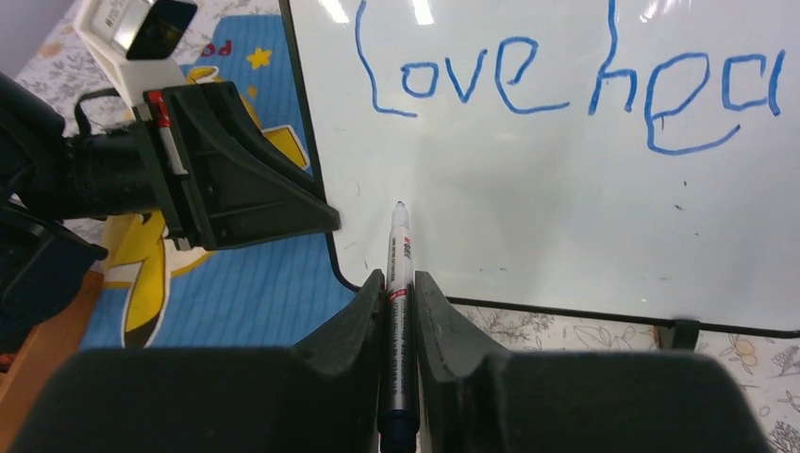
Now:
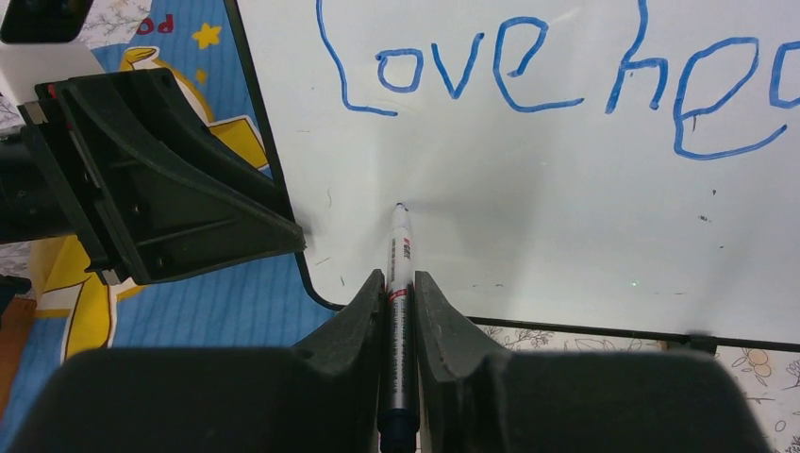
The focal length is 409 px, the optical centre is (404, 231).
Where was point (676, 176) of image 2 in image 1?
[651, 169]
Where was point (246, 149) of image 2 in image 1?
[290, 151]
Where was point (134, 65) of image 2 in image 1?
[197, 81]
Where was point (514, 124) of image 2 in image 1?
[513, 124]
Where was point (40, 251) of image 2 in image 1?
[110, 233]
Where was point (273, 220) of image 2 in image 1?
[315, 203]
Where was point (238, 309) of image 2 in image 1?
[273, 289]
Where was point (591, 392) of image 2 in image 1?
on the gripper
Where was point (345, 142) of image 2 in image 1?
[373, 138]
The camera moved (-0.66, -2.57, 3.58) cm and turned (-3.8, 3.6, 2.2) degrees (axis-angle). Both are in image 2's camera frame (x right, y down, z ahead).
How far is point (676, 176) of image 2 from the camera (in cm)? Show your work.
In image 1: (651, 169)
Lens distortion: small
Without the rotation = (651, 169) rotated by (3.8, -3.6, -2.2) degrees = (617, 135)
Parallax in x = 617 - 676 = -59 px
Pixels from centre = 617 - 404 = 213 px
Depth = (focal length * move right - pixels from centre * move ahead) / parallax = (409 * (-0.66) - 213 * 3.58) / (-59) = (-269.94 - 762.54) / (-59) = -1032.48 / (-59) = 17.5 cm
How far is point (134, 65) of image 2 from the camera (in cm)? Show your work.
In image 1: (197, 81)
Lens distortion: small
Without the rotation = (197, 81) rotated by (3.8, -3.6, -2.2) degrees = (151, 53)
Parallax in x = 151 - 134 = 17 px
Pixels from centre = 151 - 404 = -253 px
Depth = (focal length * move right - pixels from centre * move ahead) / parallax = (409 * (-0.66) - (-253) * 3.58) / 17 = (-269.94 - (-905.74)) / 17 = 635.8 / 17 = 37.4 cm
